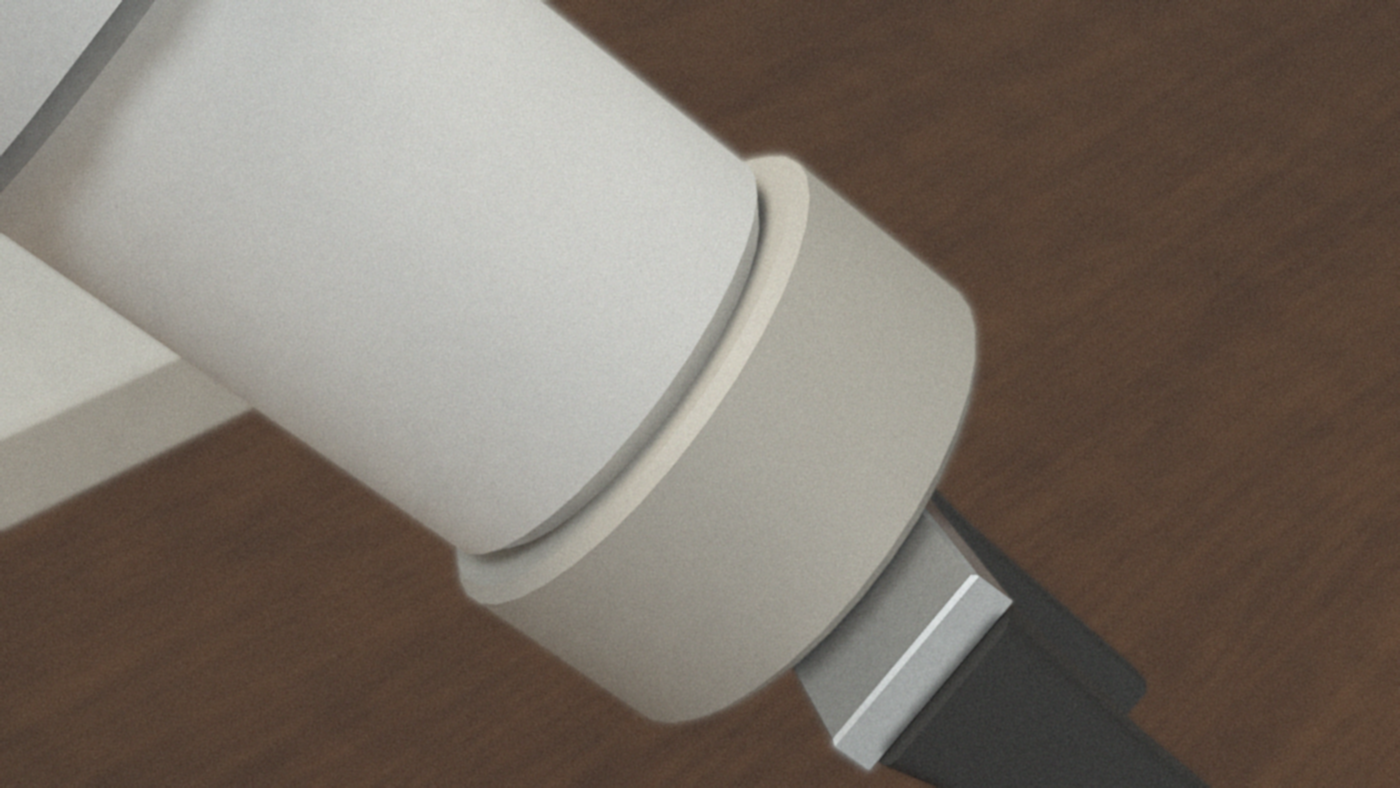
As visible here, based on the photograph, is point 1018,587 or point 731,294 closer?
point 731,294

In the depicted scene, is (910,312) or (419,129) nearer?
(419,129)

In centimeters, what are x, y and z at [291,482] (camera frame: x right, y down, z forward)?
(-33.0, 7.1, 198.5)

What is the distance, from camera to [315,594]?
185.9 centimetres

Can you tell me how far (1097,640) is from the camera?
0.35 metres

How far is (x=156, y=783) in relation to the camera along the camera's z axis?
1667 mm

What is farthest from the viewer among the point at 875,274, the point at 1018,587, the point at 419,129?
the point at 1018,587

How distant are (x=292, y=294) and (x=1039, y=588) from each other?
0.13m

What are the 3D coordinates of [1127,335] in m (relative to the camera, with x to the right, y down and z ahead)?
(0.395, -0.054, 2.272)

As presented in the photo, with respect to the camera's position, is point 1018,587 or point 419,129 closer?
point 419,129

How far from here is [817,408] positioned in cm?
27.1

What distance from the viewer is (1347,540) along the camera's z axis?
200.6 centimetres

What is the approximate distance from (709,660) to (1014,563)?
86 mm

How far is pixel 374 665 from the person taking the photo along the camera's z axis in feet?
5.87

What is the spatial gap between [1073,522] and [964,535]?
66.30 inches

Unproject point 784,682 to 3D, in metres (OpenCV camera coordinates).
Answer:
(0.062, 0.211, 1.803)

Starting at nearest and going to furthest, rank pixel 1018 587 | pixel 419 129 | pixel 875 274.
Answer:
pixel 419 129 → pixel 875 274 → pixel 1018 587

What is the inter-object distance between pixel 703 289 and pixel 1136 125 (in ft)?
8.06

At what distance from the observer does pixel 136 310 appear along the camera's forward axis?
268 mm

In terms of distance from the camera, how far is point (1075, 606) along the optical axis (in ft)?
6.25

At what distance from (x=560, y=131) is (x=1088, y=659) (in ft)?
0.43

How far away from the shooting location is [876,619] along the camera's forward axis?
0.27 metres

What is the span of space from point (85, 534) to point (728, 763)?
0.55 meters
